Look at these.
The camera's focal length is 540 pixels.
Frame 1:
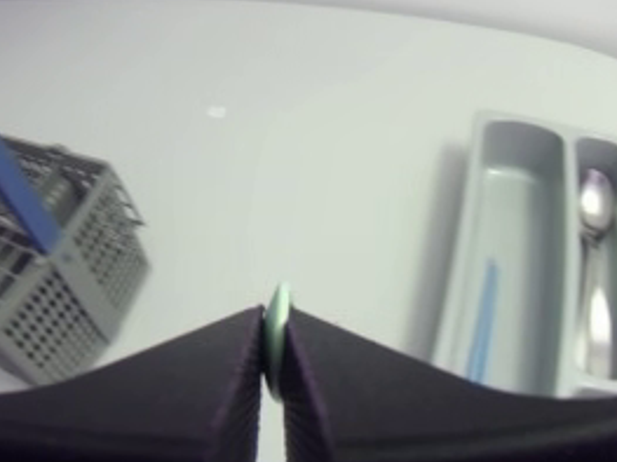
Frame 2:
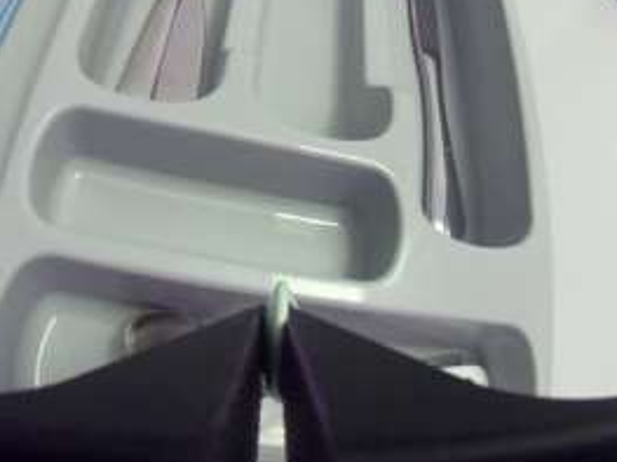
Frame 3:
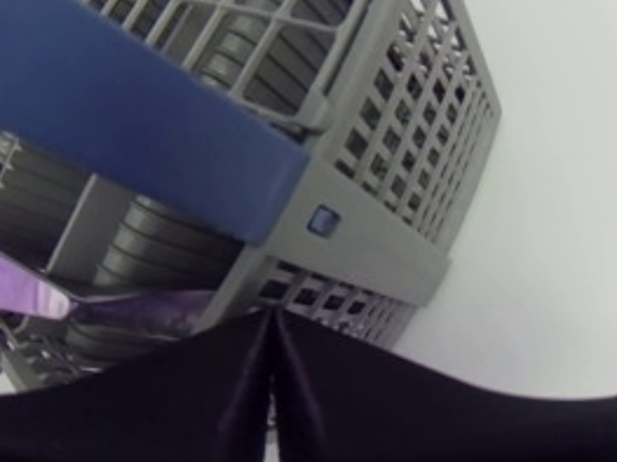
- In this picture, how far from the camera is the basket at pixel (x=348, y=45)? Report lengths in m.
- 0.087 m.
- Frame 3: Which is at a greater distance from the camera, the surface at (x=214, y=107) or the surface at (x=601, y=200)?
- The surface at (x=601, y=200).
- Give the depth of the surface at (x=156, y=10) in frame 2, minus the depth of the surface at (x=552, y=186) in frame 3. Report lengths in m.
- 0.051 m.
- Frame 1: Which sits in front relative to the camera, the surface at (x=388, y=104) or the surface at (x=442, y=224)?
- The surface at (x=442, y=224).
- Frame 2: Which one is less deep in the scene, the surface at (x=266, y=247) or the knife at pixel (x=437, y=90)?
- The surface at (x=266, y=247).
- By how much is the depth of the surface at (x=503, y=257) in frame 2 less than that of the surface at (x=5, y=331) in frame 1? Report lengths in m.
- 0.088 m.
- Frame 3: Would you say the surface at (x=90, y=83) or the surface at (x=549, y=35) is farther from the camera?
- The surface at (x=549, y=35).
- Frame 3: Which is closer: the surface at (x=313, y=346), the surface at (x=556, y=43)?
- The surface at (x=313, y=346).
